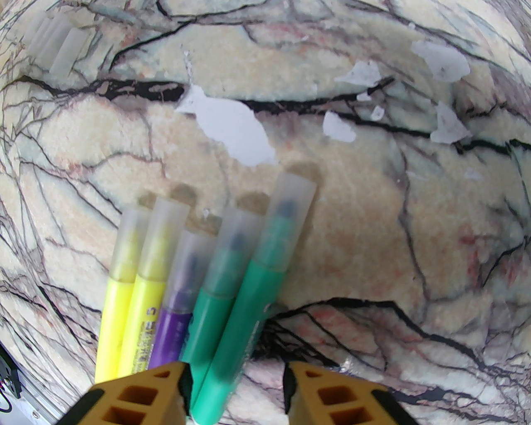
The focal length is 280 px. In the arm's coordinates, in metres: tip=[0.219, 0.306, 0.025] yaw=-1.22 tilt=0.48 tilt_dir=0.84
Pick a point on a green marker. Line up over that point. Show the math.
Green marker: pixel (249, 299)
Where the gripper would land: (253, 335)
Gap right in the image ≈ -0.002 m
Gap up in the image ≈ 0.016 m
Image right, in the arm's axes = (cos(yaw), sin(yaw)) = (cos(-1.22), sin(-1.22)) = (0.344, -0.939)
Image up, in the arm's axes = (-sin(yaw), cos(yaw)) = (0.939, 0.344)
Move = gap right · image right + gap up · image up = -0.002 · (0.344, -0.939) + 0.016 · (0.939, 0.344) = (0.014, 0.007) m
New position = tip + move = (0.219, 0.306) + (0.014, 0.007) = (0.233, 0.313) m
Length of the move = √(0.014² + 0.007²) = 0.016 m
Lined up before moving (within 0.02 m)? 0.016 < 0.02, so yes
